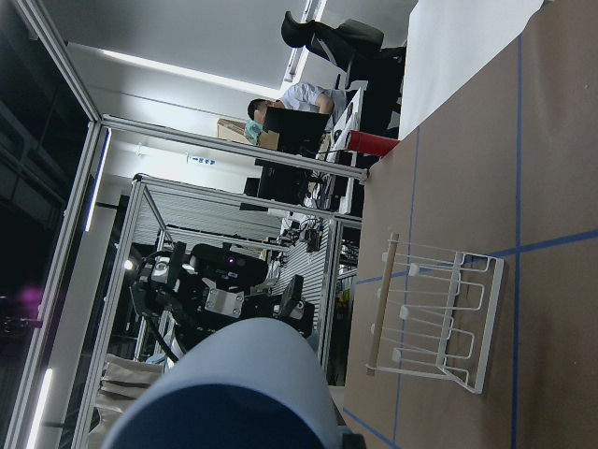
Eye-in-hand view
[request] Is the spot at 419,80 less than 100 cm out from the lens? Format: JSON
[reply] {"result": false}
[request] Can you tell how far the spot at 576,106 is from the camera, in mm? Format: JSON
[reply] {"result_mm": 610}
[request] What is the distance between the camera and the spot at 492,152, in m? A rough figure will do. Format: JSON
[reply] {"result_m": 0.80}
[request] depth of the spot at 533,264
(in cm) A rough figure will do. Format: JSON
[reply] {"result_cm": 64}
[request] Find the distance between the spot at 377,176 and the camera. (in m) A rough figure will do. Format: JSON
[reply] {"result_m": 1.42}
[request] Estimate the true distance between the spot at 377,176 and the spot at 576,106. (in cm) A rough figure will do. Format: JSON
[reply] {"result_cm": 82}
